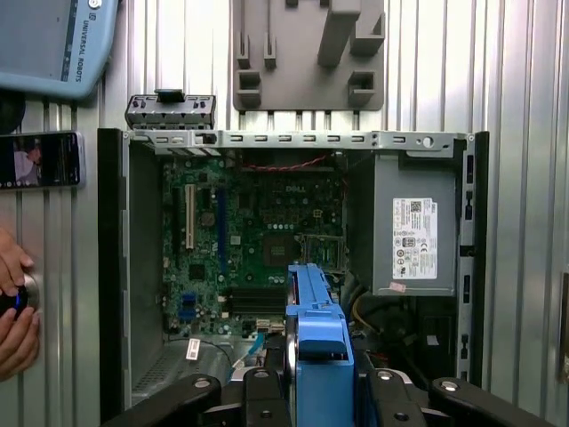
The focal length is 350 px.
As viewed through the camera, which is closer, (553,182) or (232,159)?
(232,159)

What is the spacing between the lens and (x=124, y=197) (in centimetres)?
32.8

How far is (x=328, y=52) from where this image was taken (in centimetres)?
44.3

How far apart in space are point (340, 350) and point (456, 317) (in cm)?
25.4

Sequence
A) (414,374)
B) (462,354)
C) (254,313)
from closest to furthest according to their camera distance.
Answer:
(462,354), (414,374), (254,313)

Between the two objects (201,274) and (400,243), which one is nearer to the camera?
(400,243)

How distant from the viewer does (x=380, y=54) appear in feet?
1.586

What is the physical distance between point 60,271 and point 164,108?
0.310 metres

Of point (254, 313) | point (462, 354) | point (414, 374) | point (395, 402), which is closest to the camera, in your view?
point (395, 402)

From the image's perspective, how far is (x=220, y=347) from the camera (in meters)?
0.480

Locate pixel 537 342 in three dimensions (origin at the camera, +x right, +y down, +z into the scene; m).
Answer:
(0.364, 0.178, 0.499)

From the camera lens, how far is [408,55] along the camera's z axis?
488 millimetres

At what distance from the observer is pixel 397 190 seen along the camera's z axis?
0.336m

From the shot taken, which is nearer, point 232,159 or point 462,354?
point 462,354

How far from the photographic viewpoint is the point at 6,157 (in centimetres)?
48.6

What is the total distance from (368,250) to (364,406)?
258 mm

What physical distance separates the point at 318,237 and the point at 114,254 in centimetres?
25.2

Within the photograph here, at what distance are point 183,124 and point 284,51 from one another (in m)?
0.205

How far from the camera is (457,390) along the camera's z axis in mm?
103

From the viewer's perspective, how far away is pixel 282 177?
0.477 m

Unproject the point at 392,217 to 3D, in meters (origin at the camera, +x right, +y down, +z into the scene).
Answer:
(0.104, 0.000, 0.337)

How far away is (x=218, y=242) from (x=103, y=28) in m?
0.316

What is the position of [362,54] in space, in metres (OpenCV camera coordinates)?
(0.107, -0.224, 0.480)
